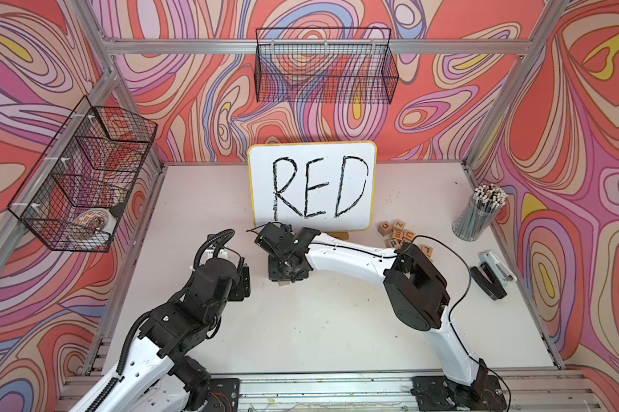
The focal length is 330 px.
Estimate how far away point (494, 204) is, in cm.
87.7
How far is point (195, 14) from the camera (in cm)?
86.8
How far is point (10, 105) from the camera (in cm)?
63.6
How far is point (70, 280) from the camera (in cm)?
80.0
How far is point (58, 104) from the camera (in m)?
0.76
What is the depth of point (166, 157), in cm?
124.2
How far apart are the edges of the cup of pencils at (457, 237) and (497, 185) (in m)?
0.20
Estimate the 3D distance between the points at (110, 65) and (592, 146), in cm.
124.4
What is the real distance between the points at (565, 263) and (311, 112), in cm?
82.6
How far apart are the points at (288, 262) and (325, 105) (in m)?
0.61
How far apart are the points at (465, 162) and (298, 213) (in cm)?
72.7
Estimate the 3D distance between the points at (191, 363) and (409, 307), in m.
0.47
